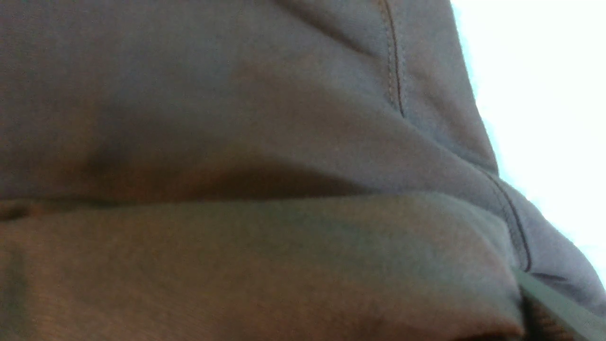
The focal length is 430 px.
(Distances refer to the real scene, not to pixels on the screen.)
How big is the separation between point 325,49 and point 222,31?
0.115 ft

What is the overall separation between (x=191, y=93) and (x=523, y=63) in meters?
0.135

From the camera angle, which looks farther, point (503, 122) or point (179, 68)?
point (503, 122)

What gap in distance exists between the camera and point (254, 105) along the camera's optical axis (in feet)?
0.466

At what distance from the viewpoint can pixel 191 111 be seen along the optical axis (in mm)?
139

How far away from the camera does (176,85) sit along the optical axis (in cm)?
13.9

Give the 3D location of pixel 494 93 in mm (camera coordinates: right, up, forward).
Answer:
(75, 35, 179)

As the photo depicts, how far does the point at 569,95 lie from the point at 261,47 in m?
0.139

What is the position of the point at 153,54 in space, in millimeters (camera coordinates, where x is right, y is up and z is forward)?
(-50, 39, 137)

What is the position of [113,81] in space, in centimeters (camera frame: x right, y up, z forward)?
(-6.2, 3.0, 13.5)

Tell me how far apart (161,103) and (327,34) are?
0.198 feet

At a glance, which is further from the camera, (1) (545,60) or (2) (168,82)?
(1) (545,60)

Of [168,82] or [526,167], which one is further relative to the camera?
[526,167]

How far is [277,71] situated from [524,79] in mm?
107

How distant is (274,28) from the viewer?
0.476 feet

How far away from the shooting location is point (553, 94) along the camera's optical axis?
7.40 inches

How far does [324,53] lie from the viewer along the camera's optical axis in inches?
5.81

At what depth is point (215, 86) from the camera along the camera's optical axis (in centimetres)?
14.1

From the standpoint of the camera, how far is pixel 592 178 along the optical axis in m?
0.209

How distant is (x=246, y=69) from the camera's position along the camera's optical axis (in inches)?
5.65

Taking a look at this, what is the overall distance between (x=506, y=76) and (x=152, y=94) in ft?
0.453
